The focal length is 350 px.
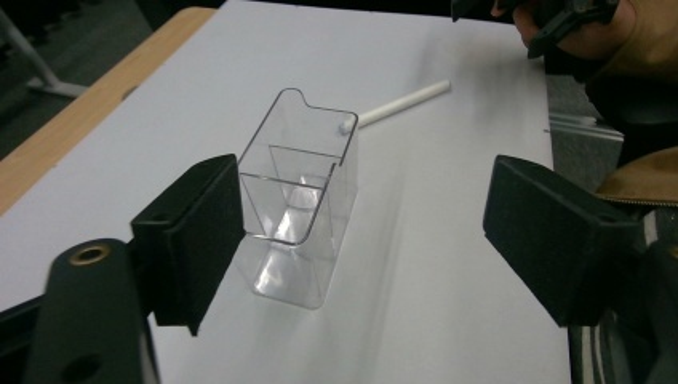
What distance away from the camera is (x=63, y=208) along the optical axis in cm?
34.2

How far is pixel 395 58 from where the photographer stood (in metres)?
0.467

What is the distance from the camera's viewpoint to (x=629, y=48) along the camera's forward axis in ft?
1.170

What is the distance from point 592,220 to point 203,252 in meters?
0.083

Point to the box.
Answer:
(299,199)

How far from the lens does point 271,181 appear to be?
24.1 cm

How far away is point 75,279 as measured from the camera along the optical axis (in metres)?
0.059

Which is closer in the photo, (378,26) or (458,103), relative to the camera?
(458,103)

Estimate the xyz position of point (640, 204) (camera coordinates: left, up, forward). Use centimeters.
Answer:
(-26.1, -1.0, 29.8)

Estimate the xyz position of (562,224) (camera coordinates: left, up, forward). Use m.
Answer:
(-0.049, -0.007, 0.076)

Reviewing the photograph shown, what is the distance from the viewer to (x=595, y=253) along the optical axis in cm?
7.0

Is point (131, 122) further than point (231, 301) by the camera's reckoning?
Yes

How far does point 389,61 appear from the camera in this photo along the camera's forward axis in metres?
0.463

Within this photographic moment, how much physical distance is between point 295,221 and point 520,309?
0.633 ft

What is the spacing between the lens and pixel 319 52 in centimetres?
48.7

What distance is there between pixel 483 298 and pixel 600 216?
8.50 inches

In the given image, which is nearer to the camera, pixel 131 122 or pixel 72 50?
pixel 131 122
